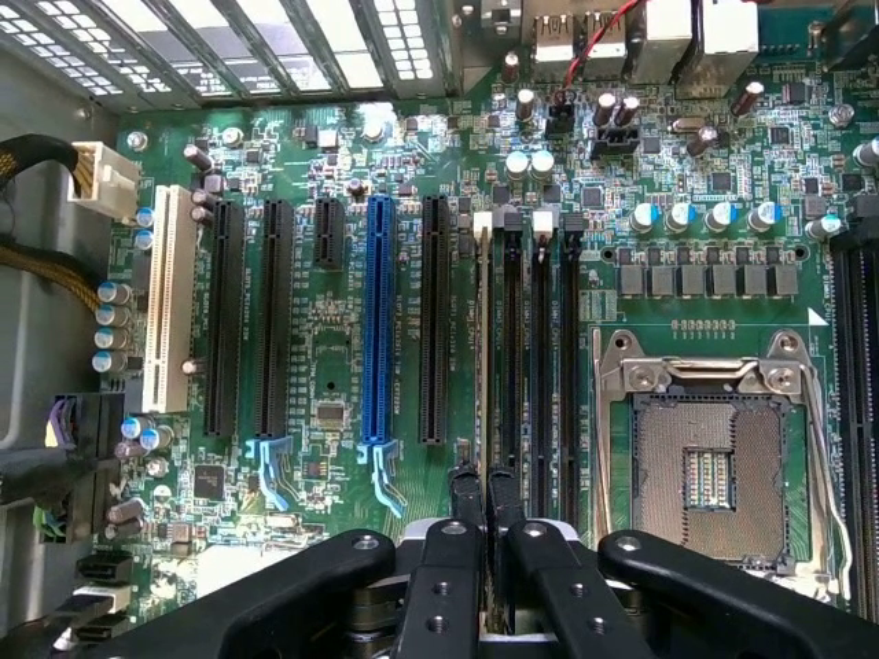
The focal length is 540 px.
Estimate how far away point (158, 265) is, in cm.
20.2
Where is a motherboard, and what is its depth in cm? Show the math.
Pixel: (563, 288)
Edge pixels: (98, 343), (836, 326)
Size in pixels = √((836 - 98)² + (343 - 326)²) = 738 px
Real size ≈ 27.1 cm
Distance from the camera = focal length × real size / size in pixels = 540 × 27.1 / 738 = 19.8 cm
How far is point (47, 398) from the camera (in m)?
0.20
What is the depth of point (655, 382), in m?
0.19
